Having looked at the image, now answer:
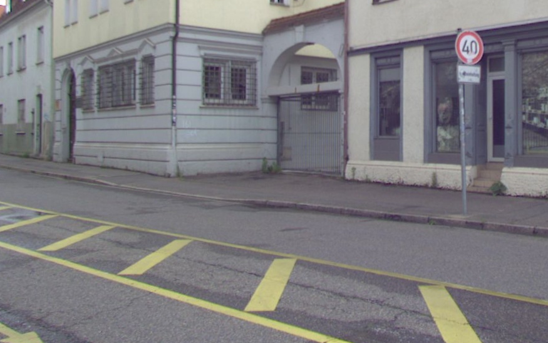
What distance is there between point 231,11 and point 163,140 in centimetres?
453

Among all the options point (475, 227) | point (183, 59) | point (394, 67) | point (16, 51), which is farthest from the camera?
point (16, 51)

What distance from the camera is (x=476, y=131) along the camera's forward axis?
13.9 meters

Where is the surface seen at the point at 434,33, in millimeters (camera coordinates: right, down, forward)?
(3886, -3261, 14682)

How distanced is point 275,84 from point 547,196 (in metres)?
11.2

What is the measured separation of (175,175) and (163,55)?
363cm

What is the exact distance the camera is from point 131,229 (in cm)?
993

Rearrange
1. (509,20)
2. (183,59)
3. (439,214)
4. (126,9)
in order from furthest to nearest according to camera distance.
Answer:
(126,9) > (183,59) > (509,20) > (439,214)

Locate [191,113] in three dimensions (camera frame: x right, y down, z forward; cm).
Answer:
(-251, -176, 2007)

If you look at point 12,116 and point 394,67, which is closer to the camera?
point 394,67

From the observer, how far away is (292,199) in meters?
13.8

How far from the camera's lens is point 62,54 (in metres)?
28.0

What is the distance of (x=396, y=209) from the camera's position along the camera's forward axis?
11.8 m

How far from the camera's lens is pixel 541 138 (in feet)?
41.5

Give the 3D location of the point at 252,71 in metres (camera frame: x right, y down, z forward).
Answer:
(-0.69, -3.28, 21.27)

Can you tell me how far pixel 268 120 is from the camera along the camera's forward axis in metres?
21.2

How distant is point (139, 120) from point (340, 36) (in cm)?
759

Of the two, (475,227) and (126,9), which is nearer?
(475,227)

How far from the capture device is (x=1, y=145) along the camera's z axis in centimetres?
3848

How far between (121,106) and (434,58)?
12.0m

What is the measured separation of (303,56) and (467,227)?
13.0 meters

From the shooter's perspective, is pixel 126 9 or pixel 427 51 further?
pixel 126 9

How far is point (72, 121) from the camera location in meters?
28.5
